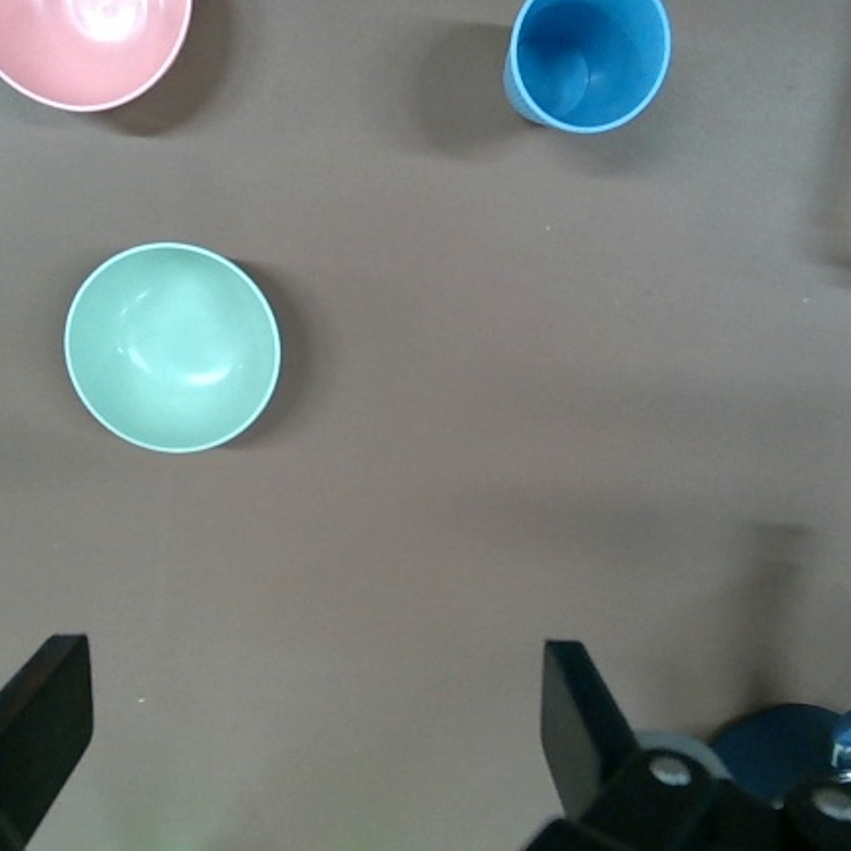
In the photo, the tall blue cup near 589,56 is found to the right of the gripper.
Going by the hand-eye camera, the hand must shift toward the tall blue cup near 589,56 up.
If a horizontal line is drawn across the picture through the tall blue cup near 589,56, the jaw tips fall below it.
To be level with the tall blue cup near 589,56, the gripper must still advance 35.0 cm.
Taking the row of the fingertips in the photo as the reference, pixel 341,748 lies below it.
